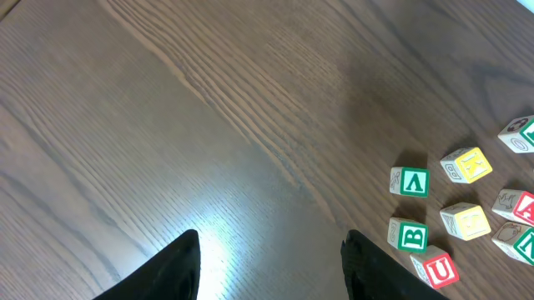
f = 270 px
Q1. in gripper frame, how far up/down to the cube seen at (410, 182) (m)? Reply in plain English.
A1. The TCP, moving up or down in the gripper's own frame to center on the cube seen at (410, 182), needs to go 0.087 meters down.

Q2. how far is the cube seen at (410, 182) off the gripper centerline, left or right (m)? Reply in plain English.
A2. With respect to the gripper tips, the lateral displacement of the cube seen at (410, 182) is 0.154 meters right.

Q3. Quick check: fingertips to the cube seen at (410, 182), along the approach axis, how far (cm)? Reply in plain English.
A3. Only counting the approach direction, the cube seen at (410, 182) is forward of the fingertip plane by 17.7 centimeters.

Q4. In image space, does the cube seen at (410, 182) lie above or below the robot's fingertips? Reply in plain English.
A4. In the picture, the cube seen at (410, 182) is above the robot's fingertips.

